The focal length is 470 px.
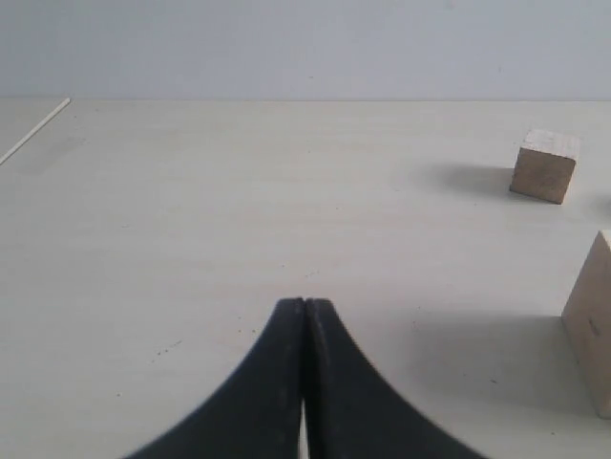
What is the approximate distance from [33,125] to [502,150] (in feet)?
1.935

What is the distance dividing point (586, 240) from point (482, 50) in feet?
1.040

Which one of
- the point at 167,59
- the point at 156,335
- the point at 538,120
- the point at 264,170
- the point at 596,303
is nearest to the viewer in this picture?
the point at 596,303

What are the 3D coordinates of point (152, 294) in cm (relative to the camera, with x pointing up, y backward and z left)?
(-6.7, -37.0, 11.9)

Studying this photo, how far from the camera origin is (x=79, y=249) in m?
0.417

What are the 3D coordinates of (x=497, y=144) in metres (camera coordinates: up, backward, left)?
(0.074, -0.553, -0.227)

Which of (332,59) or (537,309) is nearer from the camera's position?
(537,309)

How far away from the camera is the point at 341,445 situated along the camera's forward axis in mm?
61

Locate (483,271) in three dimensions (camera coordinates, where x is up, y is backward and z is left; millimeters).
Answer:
(-51, -383, -146)

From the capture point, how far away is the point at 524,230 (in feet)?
1.391

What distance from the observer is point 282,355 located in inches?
3.44

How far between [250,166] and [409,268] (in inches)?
8.80

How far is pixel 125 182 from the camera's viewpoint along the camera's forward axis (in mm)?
505

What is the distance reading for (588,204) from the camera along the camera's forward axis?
45.4 cm

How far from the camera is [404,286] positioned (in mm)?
371

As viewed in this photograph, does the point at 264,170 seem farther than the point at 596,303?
Yes

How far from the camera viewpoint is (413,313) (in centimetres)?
34.8

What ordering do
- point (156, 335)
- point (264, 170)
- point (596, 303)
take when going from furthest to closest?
point (264, 170) → point (156, 335) → point (596, 303)

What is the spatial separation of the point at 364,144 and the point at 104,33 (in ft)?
1.256

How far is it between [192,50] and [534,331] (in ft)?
1.751

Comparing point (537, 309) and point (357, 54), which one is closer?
point (537, 309)

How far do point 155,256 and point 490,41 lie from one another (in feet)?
1.633

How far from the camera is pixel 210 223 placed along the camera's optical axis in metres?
0.443
